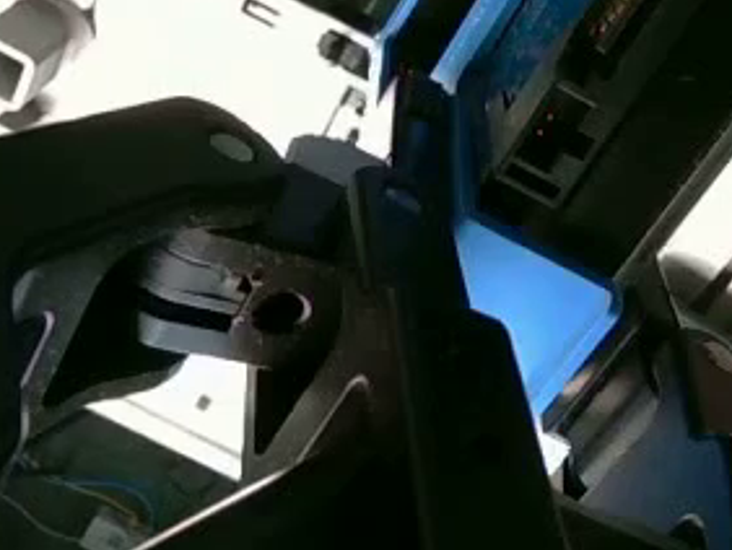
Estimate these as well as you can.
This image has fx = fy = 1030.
> Pixel (79,328) or pixel (281,512), farther from camera? Format: JSON
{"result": "pixel (79,328)"}
> Pixel (320,172) is less than 80 mm from camera, true? Format: JSON
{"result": false}
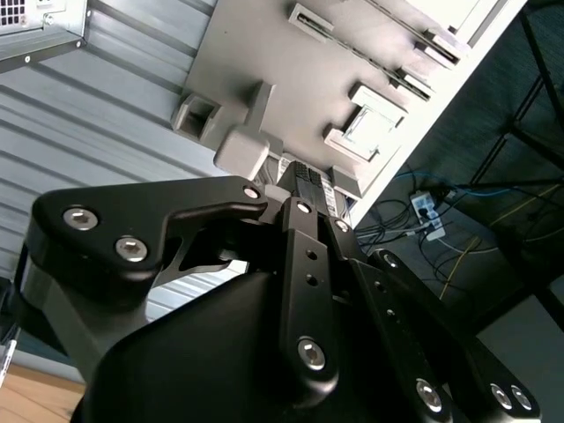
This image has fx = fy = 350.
> Pixel (392,142) or pixel (150,260), farther from camera? Format: JSON
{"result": "pixel (392,142)"}
> Pixel (523,21) is less than 2000 mm from camera, true? Format: JSON
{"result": true}
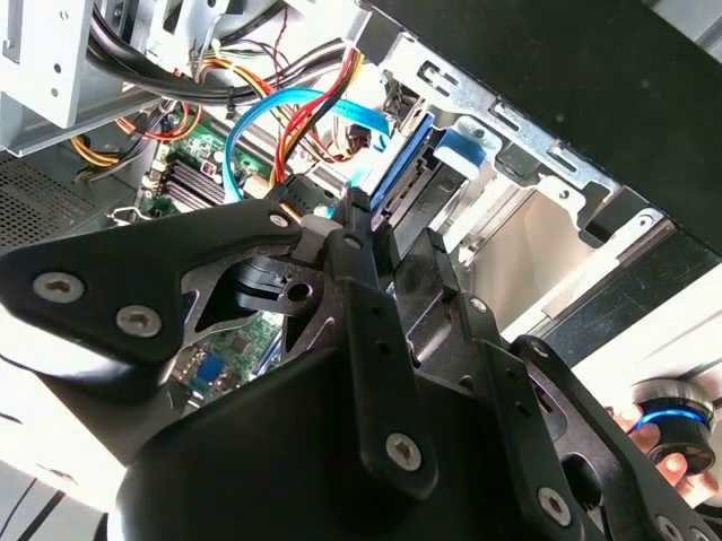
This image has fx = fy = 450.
> Pixel (524,245) or pixel (92,255), farther from camera? Format: JSON
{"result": "pixel (524,245)"}
> Pixel (53,302) is less than 37 mm from camera, true? Format: JSON
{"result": false}
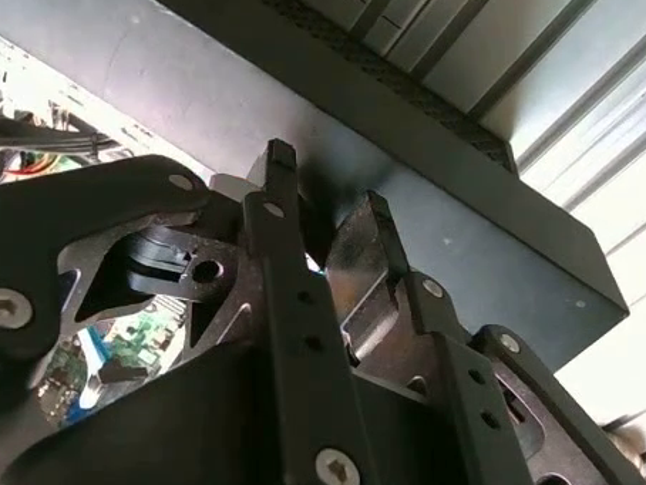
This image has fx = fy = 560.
> Pixel (199,66) or pixel (645,425), farther from camera? Format: JSON
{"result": "pixel (645,425)"}
> Pixel (396,285) is less than 200 mm from camera, true? Format: JSON
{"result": true}
